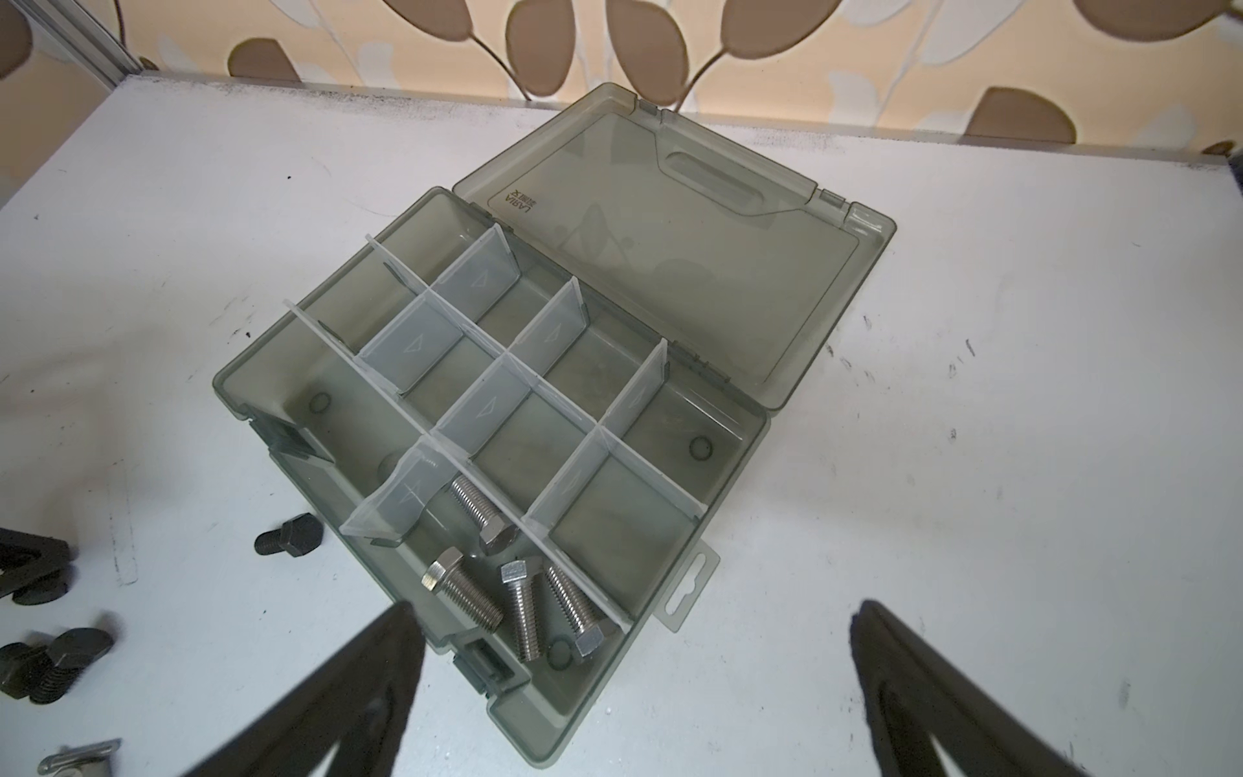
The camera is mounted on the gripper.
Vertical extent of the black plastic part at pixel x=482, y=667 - 4.6 centimeters
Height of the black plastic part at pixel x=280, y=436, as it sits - 4.8 centimeters
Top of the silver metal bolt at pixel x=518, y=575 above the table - 2.6 centimeters
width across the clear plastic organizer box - 40.6 centimeters
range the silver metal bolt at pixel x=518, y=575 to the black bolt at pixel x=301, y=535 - 14.4 centimeters
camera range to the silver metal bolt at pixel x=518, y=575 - 24.4 centimeters
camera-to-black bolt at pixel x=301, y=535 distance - 26.8 centimeters
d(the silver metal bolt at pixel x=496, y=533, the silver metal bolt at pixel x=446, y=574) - 3.4 centimeters
